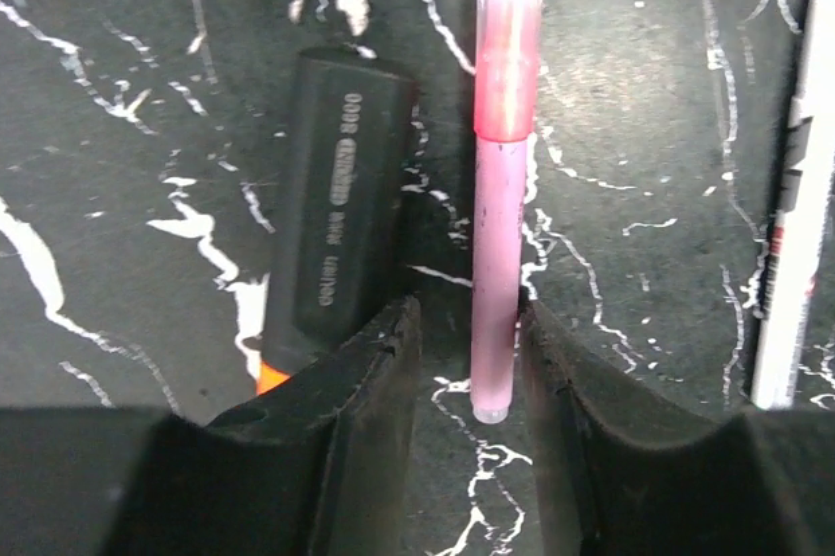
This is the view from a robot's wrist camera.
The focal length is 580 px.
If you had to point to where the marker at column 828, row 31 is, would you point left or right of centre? right
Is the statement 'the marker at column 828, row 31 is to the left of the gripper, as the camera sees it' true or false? false
